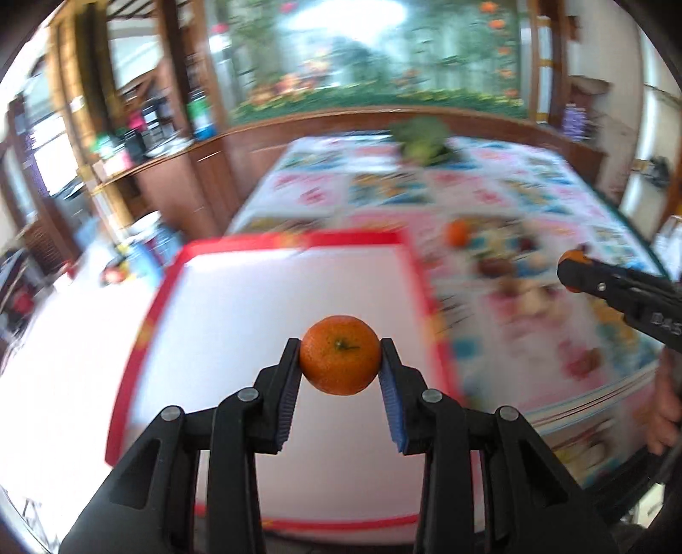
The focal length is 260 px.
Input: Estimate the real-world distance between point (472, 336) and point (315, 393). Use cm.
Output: About 13.8 cm apart.
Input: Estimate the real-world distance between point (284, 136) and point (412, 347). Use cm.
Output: About 132.1 cm apart.
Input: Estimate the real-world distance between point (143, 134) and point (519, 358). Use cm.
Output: About 183.4 cm apart.
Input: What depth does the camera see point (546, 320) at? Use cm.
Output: About 19.5 cm.
